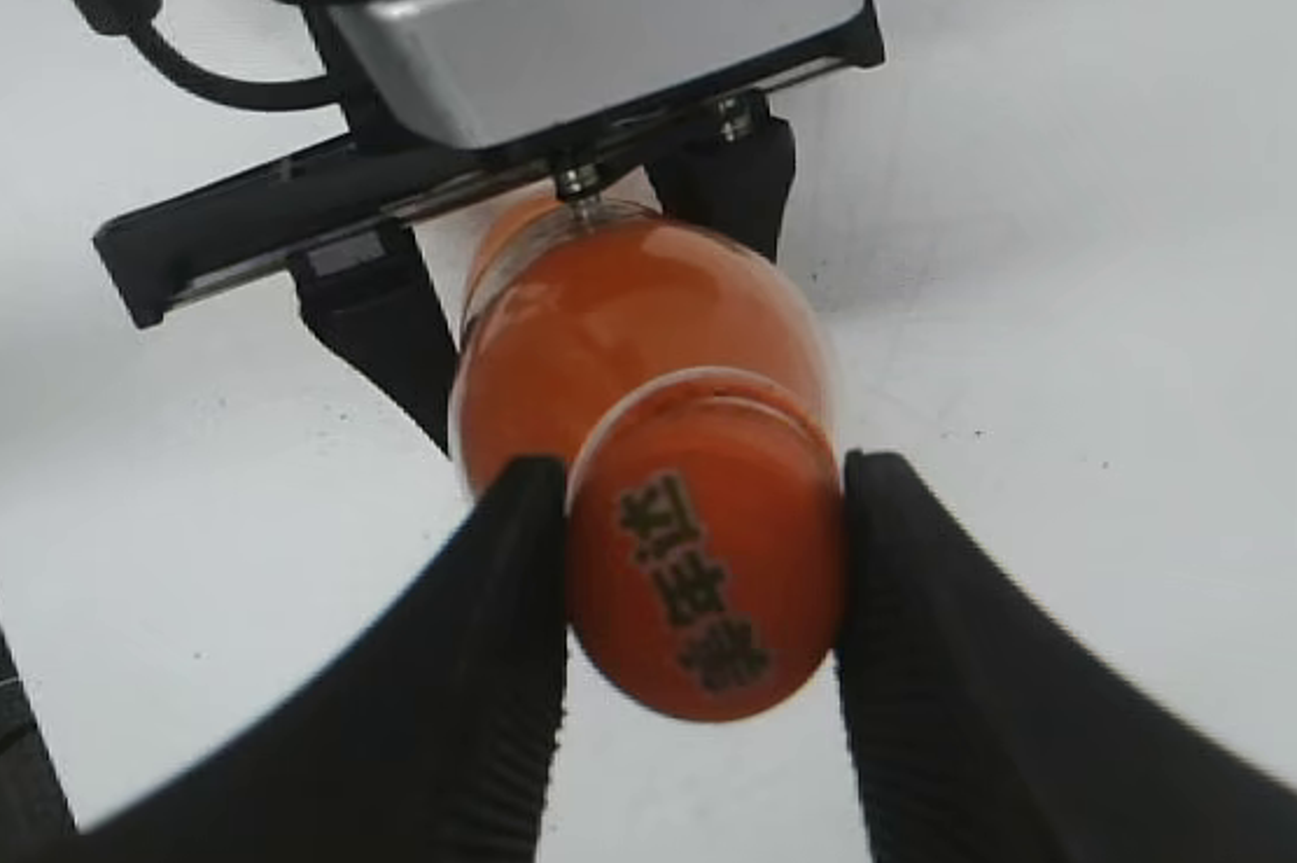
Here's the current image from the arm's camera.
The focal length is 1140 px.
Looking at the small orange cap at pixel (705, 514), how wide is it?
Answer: 0.026 m
